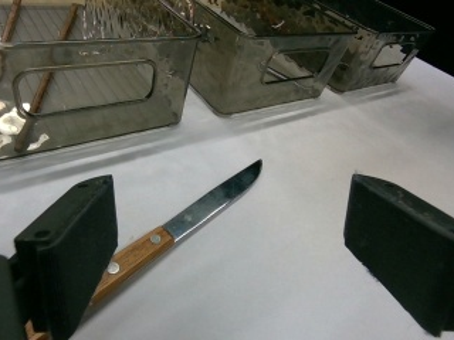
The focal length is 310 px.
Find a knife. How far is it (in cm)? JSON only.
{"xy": [149, 247], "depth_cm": 16.3}
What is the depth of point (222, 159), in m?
0.241
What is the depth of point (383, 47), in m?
0.354
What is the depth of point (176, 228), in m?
0.181
